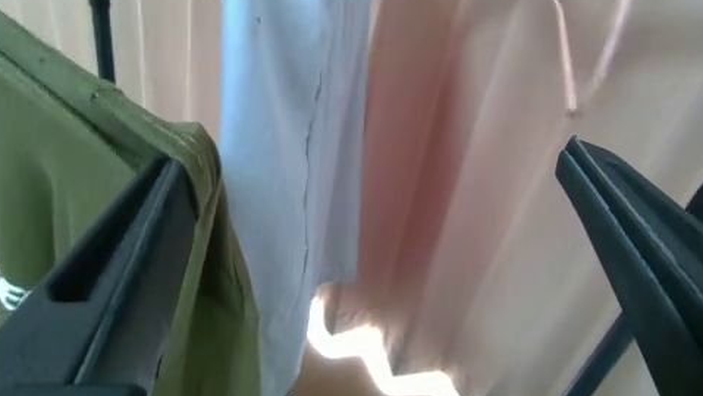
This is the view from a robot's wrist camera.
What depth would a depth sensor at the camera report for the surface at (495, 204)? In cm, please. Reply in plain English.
Estimated at 81.9 cm.
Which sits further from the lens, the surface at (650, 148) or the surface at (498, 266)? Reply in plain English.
That's the surface at (498, 266).
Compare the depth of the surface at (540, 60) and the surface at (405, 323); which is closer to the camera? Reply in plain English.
The surface at (540, 60).
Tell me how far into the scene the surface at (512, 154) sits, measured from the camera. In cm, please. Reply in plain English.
Close to 76.1 cm.
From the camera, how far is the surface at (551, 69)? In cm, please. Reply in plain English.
67.3 cm, roughly.
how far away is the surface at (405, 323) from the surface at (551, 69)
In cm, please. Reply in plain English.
Straight line: 63.5 cm.
